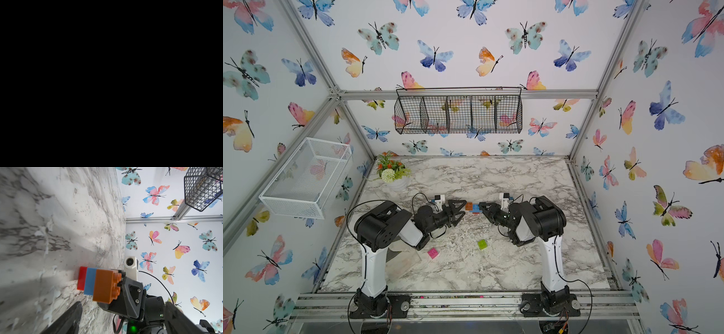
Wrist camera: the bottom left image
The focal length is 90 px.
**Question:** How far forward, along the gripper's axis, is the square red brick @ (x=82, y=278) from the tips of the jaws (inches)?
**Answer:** approx. 1.8 in

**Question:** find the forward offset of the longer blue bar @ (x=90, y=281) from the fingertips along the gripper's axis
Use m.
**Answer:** approx. 0.024 m

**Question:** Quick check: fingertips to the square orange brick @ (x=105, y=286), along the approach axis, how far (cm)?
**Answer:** approx. 0.7 cm

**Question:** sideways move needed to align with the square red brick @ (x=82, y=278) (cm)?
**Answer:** 6.0 cm to the left

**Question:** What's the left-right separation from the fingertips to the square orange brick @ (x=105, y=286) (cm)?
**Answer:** 1.7 cm to the left

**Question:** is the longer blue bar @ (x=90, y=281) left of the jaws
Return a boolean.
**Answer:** true

